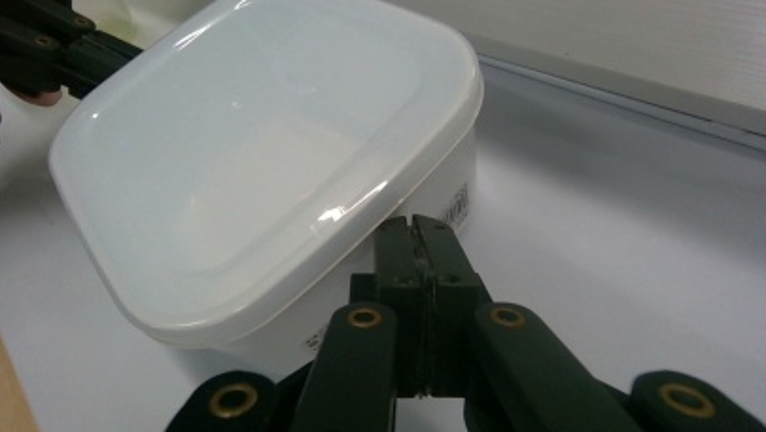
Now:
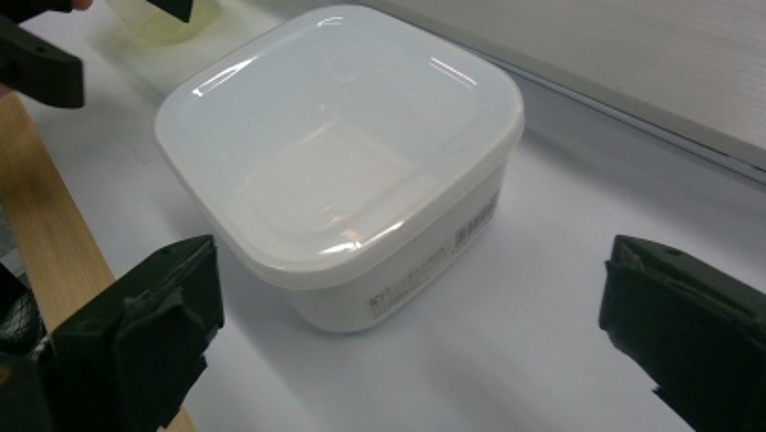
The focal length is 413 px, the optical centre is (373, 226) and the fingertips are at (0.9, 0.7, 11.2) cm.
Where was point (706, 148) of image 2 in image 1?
[685, 115]
